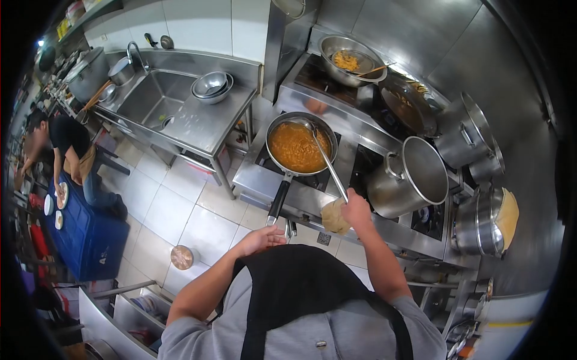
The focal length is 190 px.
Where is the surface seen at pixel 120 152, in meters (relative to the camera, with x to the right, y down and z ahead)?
(-1.900, -0.299, 1.428)

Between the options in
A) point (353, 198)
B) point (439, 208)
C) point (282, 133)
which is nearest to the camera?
point (353, 198)

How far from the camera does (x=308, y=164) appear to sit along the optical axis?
0.729 metres

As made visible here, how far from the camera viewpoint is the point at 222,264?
0.407m

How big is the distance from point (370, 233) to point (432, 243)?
786 mm

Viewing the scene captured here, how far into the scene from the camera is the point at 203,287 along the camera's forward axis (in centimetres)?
33.6

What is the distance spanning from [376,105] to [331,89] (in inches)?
10.45

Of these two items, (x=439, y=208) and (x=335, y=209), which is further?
(x=439, y=208)

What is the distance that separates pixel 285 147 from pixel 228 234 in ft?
3.241

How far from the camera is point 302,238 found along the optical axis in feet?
4.704

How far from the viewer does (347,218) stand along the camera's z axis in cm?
53.0

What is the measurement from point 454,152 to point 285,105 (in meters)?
1.013

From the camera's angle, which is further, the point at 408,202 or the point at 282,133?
the point at 282,133

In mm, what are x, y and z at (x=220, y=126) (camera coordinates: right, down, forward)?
(-275, -213, 698)

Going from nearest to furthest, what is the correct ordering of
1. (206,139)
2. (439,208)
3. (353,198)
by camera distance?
(353,198) → (206,139) → (439,208)

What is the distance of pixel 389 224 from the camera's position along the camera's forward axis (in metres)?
0.755

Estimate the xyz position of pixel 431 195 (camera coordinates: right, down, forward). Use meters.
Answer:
(0.583, 0.070, 0.587)

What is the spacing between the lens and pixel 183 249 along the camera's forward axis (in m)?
1.039

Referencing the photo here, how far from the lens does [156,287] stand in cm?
104.1

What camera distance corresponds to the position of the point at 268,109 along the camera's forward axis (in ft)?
3.061

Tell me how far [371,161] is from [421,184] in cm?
28.1

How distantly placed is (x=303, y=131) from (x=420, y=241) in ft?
3.436
